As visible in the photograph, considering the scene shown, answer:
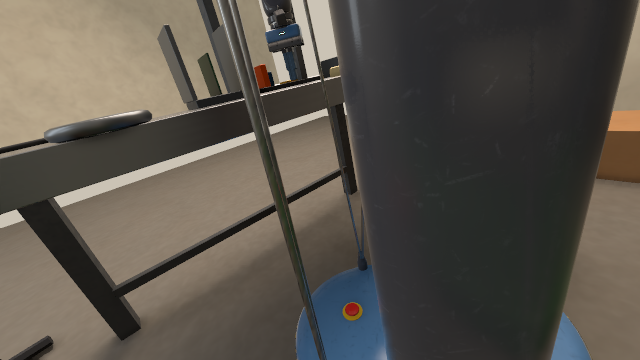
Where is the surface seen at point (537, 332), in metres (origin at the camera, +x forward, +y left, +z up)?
(0.203, -0.182, -0.127)

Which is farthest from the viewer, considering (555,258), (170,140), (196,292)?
(196,292)

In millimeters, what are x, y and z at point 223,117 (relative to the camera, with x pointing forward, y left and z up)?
(419, 167, 108)

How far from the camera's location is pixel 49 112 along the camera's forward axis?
3598 mm

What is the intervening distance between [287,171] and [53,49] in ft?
13.494

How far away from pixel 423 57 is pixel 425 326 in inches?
8.35

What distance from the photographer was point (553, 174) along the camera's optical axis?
147mm

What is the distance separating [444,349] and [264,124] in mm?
253

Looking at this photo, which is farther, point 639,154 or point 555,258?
point 639,154

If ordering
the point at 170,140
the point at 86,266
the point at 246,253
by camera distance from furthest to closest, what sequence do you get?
the point at 246,253
the point at 86,266
the point at 170,140

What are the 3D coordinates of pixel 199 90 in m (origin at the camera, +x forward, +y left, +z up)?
(4.793, 2.382, 1.769)

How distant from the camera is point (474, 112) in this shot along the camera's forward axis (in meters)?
0.136

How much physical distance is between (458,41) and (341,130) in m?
1.433

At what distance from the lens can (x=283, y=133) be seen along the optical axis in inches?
176.50

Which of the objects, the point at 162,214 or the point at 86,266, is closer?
the point at 86,266

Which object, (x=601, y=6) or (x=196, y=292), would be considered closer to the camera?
(x=601, y=6)

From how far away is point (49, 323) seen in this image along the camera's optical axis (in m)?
1.154

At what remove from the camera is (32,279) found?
1.562m

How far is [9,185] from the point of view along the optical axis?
28.2 cm

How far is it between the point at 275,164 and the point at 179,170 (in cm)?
386.0

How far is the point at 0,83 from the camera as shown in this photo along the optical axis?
327.6 cm

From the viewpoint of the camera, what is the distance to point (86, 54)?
3.736 metres

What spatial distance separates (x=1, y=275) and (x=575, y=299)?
3.189 m
